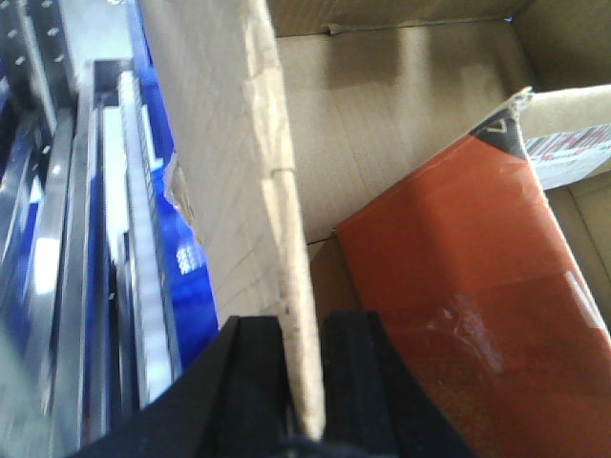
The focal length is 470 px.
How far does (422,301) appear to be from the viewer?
0.238 m

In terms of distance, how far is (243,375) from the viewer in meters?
0.087

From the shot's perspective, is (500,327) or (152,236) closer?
(500,327)

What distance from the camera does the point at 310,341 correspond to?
0.294 feet

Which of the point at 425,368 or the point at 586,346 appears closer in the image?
the point at 586,346

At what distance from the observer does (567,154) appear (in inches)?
9.84

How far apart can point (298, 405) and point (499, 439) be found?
17.1 cm

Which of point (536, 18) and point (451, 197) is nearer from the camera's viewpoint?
point (451, 197)

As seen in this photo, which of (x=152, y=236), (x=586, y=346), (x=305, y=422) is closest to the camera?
(x=305, y=422)

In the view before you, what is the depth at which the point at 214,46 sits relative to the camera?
120 millimetres

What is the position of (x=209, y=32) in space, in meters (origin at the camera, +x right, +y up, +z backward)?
(-0.022, 0.045, -0.121)

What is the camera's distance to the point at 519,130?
0.173 meters

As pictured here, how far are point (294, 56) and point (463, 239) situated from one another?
0.209 meters

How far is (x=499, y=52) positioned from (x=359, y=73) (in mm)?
136

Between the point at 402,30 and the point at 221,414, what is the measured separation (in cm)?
37.3

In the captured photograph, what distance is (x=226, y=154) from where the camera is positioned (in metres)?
0.126

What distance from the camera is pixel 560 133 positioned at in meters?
0.213

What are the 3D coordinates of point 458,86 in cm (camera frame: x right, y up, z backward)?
(13.1, 9.8, -38.1)

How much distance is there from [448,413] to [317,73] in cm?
24.1

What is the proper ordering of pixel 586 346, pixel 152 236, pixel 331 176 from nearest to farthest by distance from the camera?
pixel 586 346, pixel 331 176, pixel 152 236

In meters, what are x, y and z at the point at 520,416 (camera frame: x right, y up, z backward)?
(0.095, -0.088, -0.199)

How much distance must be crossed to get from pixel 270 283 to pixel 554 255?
11.4cm

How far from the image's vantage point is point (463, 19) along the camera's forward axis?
1.321 feet
